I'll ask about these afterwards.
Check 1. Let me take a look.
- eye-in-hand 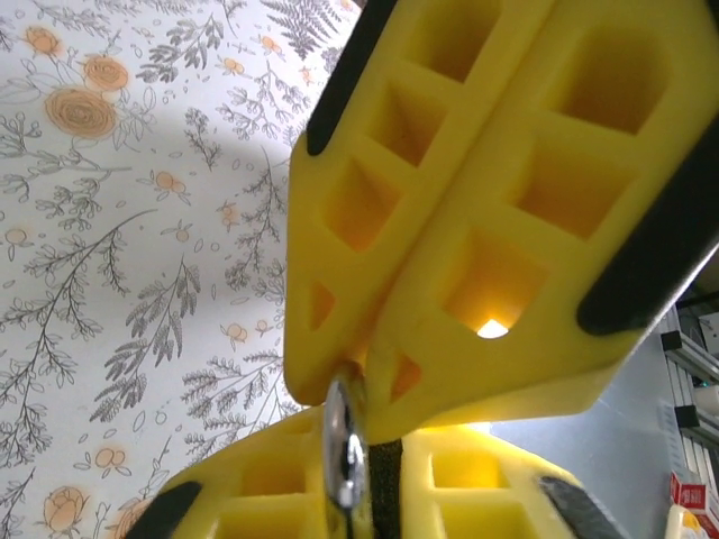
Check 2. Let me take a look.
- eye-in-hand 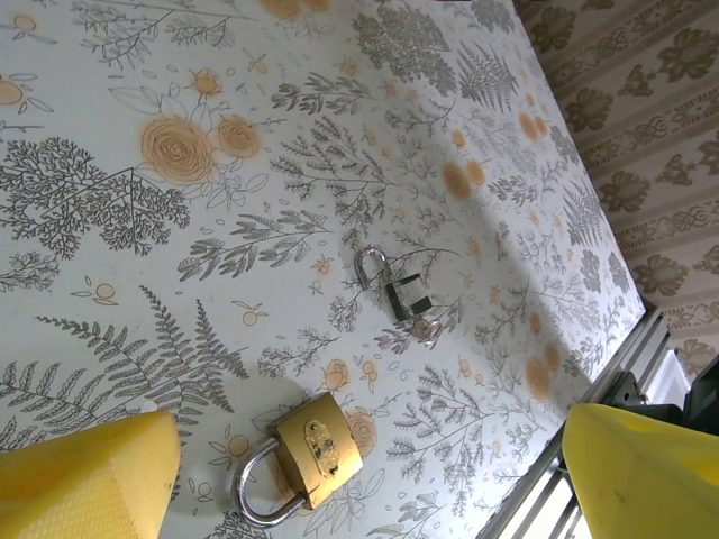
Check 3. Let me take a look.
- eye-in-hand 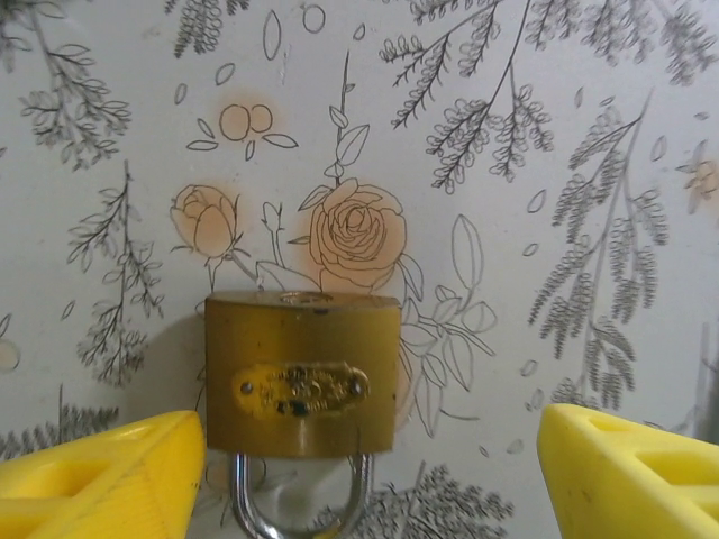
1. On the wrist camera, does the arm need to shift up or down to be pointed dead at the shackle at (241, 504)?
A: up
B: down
B
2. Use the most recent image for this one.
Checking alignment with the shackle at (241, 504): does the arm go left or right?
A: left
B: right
A
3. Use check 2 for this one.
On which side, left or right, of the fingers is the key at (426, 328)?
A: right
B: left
A
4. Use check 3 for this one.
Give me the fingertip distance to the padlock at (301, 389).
2.1 cm.
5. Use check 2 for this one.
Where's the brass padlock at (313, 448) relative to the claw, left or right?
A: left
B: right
A
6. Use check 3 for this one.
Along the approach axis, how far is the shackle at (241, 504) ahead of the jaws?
0.9 cm.
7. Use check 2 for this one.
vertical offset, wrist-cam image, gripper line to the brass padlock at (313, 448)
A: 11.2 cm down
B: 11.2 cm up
A
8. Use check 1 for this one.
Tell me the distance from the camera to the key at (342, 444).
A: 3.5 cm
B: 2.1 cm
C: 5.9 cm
C
